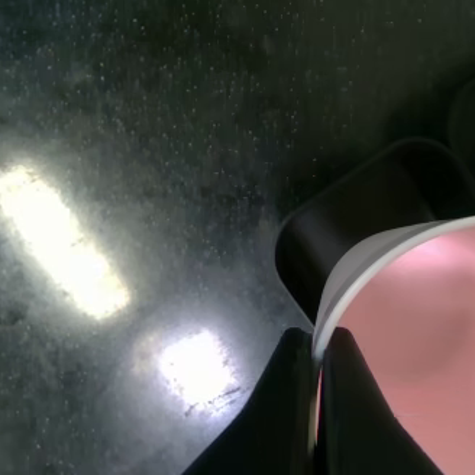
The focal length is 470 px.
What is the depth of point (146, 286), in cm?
22.2
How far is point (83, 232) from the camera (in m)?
0.215
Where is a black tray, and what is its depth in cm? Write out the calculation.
Position in the image: (412, 187)
Opposite edges: (281, 277), (460, 165)
Size in the image = sqrt((460 - 281)**2 + (277 - 165)**2) = 211 px
True size ~ 9.8 cm
Depth = focal length * true size / size in the image = 470 * 9.8 / 211 = 21.8 cm
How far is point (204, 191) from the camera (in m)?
0.223
